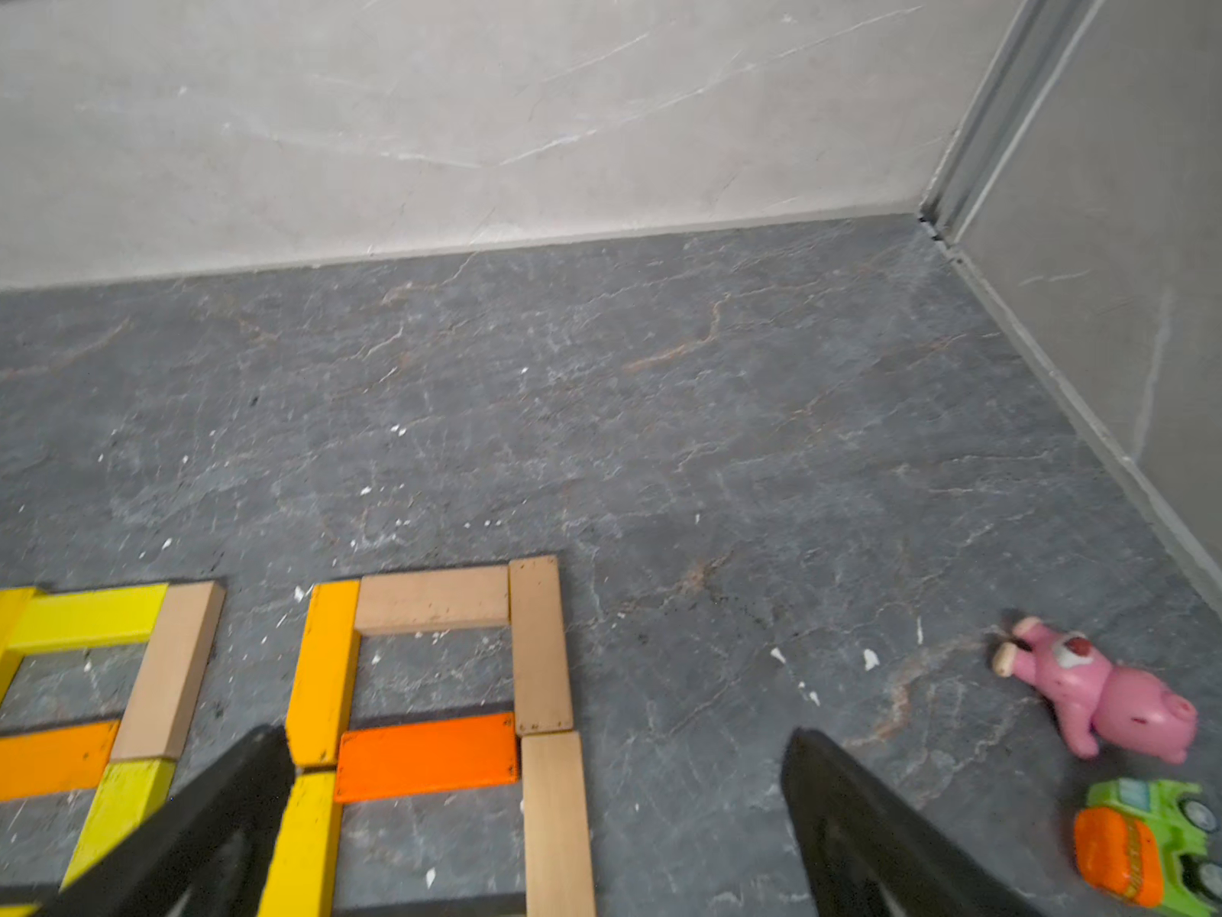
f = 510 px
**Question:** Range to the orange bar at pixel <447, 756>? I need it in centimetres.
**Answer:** about 25.4 centimetres

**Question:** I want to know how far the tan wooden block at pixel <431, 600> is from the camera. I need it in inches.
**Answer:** about 11.8 inches

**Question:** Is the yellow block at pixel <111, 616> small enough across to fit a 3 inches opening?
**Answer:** yep

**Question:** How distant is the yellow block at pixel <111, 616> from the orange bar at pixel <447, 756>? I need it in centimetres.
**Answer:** about 22.5 centimetres

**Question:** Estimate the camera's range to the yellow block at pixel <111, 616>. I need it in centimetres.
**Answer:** about 30.8 centimetres

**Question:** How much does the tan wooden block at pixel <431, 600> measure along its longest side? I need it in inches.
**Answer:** about 3.5 inches

